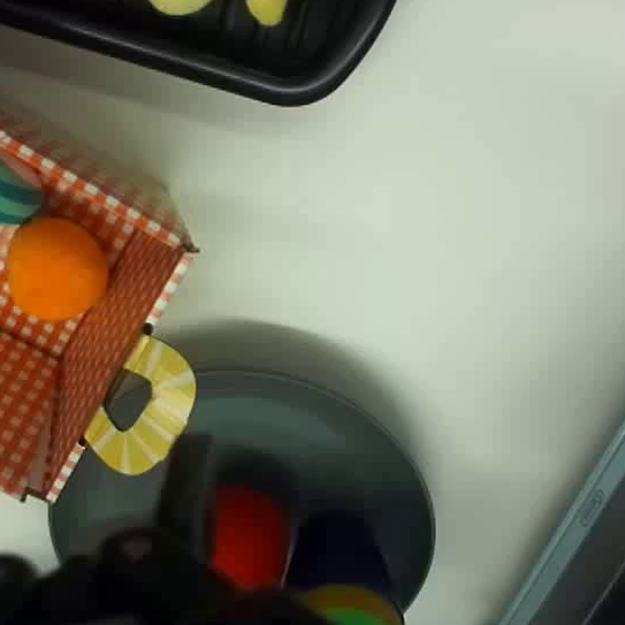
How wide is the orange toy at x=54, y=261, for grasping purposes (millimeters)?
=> 52 mm
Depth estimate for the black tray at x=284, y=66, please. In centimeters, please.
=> 43.0 cm
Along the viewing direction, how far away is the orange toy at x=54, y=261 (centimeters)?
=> 44.7 cm
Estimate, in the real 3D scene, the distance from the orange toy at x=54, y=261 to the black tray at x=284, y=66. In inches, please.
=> 6.2 in
